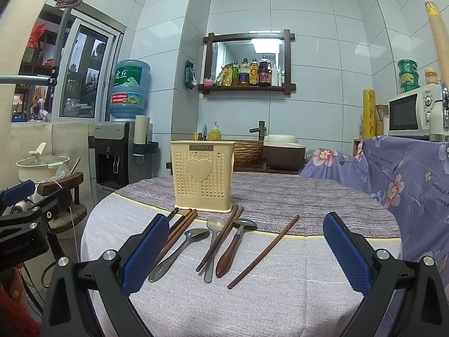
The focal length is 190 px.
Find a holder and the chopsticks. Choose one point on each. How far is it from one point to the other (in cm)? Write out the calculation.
Holder: pixel (203, 177), depth ≈ 40.1 cm
Chopsticks: pixel (183, 220), depth ≈ 34.3 cm
Gap across the image ≈ 8.5 cm
Depth gap = 40.1 − 34.3 = 5.8 cm
Distance = √(gap across the image² + depth gap²) = √(8.5² + 5.8²) = 10.3 cm
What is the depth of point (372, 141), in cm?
100.9
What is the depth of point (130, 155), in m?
0.98
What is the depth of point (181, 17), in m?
1.07
